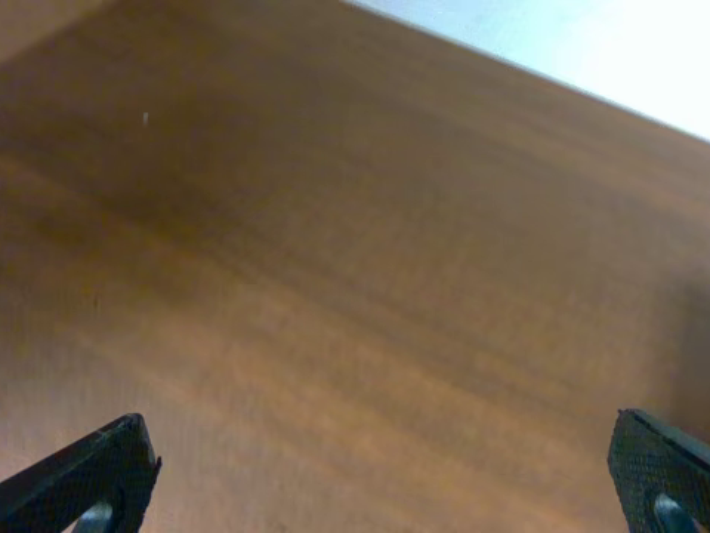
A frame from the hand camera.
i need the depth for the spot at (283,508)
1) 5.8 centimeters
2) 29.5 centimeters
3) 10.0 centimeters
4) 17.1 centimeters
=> 2
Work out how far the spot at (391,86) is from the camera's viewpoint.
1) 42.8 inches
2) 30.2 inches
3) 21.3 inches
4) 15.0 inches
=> 3
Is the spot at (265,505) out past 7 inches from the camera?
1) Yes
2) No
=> 1
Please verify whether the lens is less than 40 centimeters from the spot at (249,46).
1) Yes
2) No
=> 2
